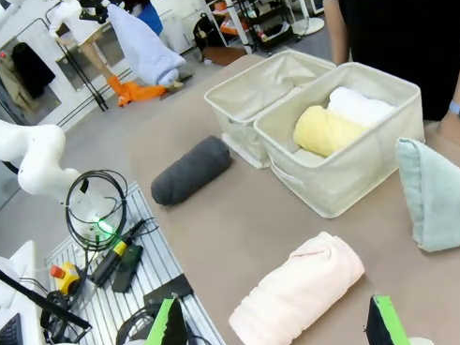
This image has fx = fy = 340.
Based on the photo, the length of the pink towel at (296, 295) is estimated at 213 millimeters.
The pink towel at (296, 295) is approximately 99 millimeters in width.
The estimated depth of the mint-green towel at (449, 198) from the camera is 446 millimeters.
